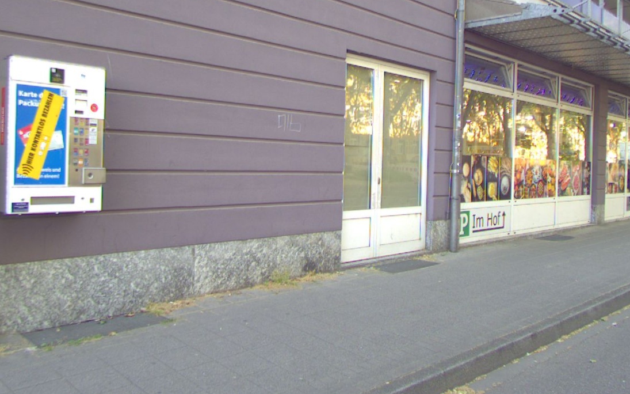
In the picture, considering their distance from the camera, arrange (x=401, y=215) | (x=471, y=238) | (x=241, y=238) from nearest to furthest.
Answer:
(x=241, y=238)
(x=401, y=215)
(x=471, y=238)

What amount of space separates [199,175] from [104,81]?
127cm

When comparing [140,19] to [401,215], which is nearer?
[140,19]

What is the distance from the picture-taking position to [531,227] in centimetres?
1065

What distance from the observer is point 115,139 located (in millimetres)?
4483

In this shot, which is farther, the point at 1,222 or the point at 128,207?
the point at 128,207

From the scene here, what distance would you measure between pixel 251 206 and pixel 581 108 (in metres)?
9.22

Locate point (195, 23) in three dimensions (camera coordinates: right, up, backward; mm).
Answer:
(-1069, 1493, -4965)

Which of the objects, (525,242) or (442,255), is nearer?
(442,255)

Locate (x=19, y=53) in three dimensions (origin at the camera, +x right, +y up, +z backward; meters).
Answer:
(-2.10, 0.98, -3.89)

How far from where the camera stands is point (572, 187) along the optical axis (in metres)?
12.1

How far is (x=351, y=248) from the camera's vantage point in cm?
692

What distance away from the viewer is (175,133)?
4.87 meters

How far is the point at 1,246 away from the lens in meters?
3.89

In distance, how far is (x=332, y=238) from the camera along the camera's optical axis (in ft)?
21.3

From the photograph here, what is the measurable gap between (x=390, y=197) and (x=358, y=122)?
3.69ft

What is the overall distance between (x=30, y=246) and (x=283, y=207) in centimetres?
254

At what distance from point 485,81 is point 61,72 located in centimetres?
903

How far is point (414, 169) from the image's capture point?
26.1ft

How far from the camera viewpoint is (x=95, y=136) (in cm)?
405

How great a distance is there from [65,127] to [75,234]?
0.84 meters

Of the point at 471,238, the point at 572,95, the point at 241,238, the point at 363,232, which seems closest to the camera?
the point at 241,238

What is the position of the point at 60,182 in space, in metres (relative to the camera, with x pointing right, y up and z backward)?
(-1.80, 0.09, -3.93)
